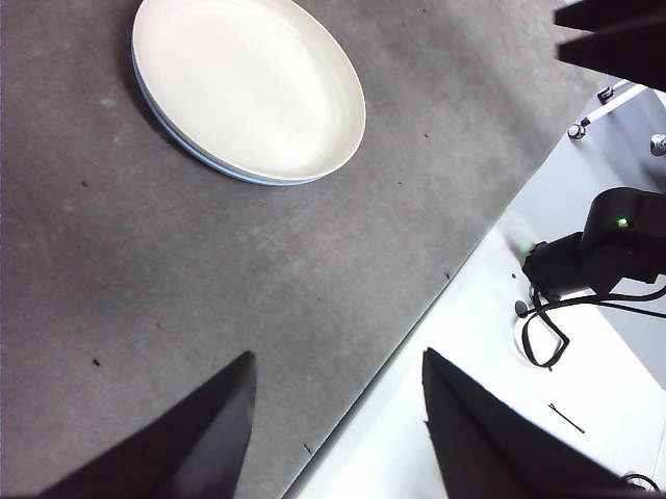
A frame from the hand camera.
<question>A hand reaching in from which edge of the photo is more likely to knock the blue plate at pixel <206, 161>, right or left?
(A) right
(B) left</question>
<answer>(B) left</answer>
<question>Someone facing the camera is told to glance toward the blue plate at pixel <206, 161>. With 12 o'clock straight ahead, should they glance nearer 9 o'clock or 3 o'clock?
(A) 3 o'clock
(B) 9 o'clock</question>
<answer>(A) 3 o'clock</answer>
